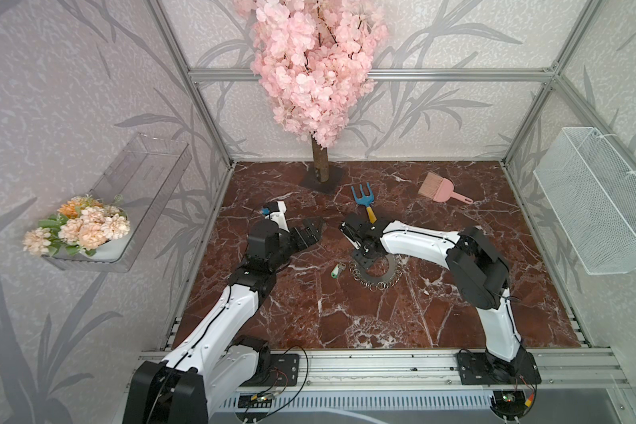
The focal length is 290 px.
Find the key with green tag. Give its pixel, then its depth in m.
(340, 267), 0.930 m
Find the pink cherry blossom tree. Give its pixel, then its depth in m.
(313, 66), 0.761 m
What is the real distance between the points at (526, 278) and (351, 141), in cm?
77.8
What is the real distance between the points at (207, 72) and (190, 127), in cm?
20.3
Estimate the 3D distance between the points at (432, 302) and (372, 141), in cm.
64.9
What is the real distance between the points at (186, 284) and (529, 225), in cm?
118.6
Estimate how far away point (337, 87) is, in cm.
72.6
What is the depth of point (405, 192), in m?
1.14
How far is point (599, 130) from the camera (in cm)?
77.6
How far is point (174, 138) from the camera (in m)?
0.94
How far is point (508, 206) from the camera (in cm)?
109.3
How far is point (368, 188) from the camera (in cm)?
112.7
